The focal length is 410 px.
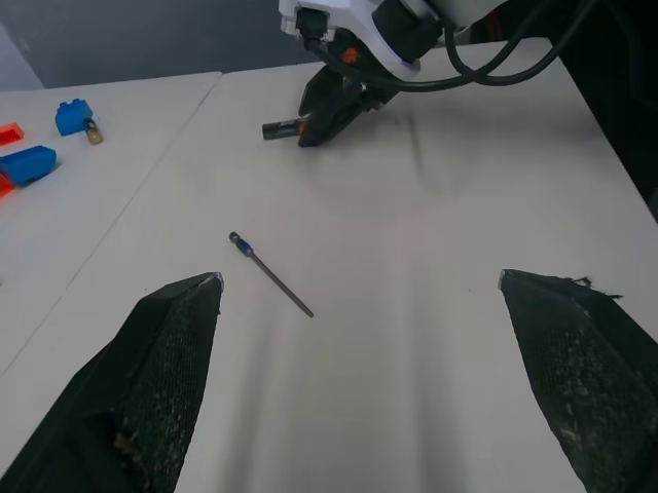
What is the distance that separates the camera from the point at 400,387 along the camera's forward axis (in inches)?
7.93

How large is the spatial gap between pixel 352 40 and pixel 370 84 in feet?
0.10

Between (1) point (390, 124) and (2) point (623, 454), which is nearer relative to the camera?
(2) point (623, 454)

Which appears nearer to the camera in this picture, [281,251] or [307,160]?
[281,251]

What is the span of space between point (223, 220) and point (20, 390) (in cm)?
16.7

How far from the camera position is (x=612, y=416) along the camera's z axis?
0.211ft

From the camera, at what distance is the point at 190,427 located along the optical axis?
7.8cm

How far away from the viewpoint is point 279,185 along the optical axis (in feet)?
1.09

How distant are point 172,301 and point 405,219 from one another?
22.3 centimetres

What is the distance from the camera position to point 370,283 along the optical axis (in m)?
0.25

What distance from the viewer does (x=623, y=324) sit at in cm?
6.8

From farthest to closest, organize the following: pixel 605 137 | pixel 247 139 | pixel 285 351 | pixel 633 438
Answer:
pixel 247 139 → pixel 605 137 → pixel 285 351 → pixel 633 438

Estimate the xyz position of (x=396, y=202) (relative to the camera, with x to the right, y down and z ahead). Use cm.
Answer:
(4.9, -3.3, 29.5)

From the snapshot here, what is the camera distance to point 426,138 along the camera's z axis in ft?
1.13

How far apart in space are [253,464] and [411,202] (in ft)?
0.64

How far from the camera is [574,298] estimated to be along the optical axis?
0.244 ft

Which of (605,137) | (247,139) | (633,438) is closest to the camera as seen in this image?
(633,438)

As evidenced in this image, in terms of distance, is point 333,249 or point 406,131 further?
point 406,131

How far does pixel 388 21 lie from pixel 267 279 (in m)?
0.19

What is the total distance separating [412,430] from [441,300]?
0.248 ft

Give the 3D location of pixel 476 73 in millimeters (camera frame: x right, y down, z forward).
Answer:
(105, -125, 287)

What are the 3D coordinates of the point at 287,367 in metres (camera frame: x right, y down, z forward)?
(-0.022, 0.064, 0.219)

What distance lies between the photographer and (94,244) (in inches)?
12.75
